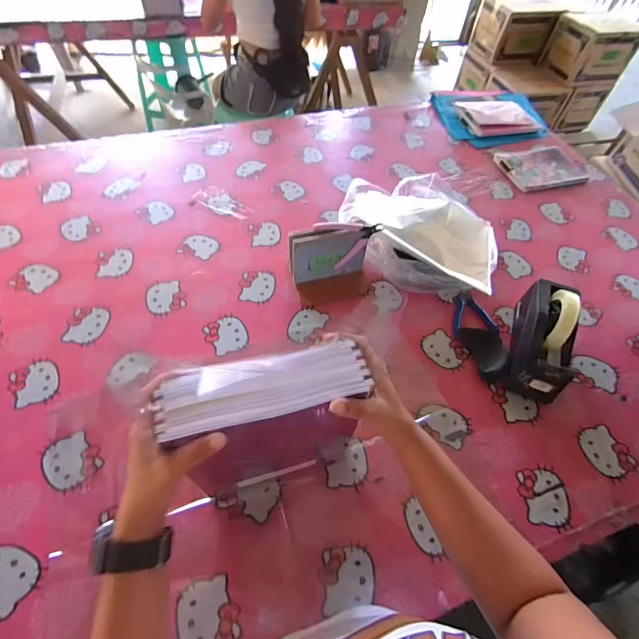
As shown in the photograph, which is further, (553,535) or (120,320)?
(120,320)

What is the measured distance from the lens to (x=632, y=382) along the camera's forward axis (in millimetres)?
654

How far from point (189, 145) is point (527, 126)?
1.022 m

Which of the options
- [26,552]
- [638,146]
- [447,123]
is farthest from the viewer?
[638,146]

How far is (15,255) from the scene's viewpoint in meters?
0.754

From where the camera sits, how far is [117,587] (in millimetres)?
300

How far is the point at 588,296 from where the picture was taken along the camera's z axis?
2.569 ft

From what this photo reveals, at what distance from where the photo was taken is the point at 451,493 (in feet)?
1.190

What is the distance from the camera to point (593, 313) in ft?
2.427

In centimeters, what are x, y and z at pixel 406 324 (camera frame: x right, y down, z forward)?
(17.0, 1.0, 70.1)

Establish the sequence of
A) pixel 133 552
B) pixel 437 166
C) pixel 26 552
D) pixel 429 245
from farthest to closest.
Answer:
pixel 437 166 → pixel 429 245 → pixel 26 552 → pixel 133 552

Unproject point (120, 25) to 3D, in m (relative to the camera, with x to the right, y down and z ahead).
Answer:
(-0.820, -1.213, 1.491)

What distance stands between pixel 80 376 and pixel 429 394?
1.978 ft

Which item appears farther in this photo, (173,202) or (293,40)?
(293,40)

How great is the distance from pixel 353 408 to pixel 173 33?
74.35 inches

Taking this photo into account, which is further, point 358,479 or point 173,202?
point 173,202

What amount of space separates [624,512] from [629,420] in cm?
15.7

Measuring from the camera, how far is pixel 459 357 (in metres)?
0.666

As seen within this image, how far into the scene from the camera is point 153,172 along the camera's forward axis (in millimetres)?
923

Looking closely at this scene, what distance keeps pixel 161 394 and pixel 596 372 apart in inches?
28.76

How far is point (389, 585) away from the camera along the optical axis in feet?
1.566

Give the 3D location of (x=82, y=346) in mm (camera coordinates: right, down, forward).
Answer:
(-423, 48, 644)

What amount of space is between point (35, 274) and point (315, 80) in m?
1.797
